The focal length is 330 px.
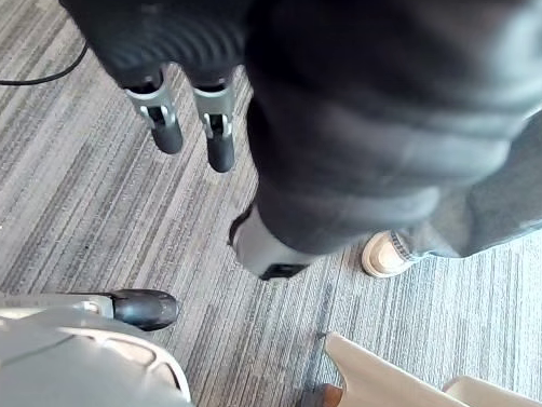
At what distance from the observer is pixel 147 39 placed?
7.5 cm

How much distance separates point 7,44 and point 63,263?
16.16 inches

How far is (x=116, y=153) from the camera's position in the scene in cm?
57.8

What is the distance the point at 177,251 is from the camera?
575 mm

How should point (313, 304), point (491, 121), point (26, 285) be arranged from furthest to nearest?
point (313, 304) > point (26, 285) > point (491, 121)

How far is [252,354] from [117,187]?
1.255 ft

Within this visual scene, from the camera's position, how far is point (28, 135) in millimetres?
535

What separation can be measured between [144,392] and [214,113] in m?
0.158

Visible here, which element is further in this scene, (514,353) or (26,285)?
(514,353)

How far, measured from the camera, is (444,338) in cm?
73.8

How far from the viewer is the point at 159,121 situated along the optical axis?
15.9 centimetres

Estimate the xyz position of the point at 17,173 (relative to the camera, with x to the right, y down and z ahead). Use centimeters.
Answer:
(-41.7, -5.0, 51.5)

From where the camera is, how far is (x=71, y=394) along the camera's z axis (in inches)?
5.65

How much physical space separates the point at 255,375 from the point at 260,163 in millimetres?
580

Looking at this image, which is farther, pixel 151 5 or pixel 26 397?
pixel 26 397

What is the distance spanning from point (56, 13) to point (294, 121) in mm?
769

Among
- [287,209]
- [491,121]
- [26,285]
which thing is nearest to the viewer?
[491,121]

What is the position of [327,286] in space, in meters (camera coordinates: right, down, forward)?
(0.115, 0.169, 0.664)

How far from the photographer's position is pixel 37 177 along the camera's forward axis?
0.524 metres

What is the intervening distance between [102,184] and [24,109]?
0.603 feet

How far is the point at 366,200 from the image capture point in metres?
0.073

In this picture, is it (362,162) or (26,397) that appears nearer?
(362,162)

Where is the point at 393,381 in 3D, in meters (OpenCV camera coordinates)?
(0.166, 0.242, 0.450)
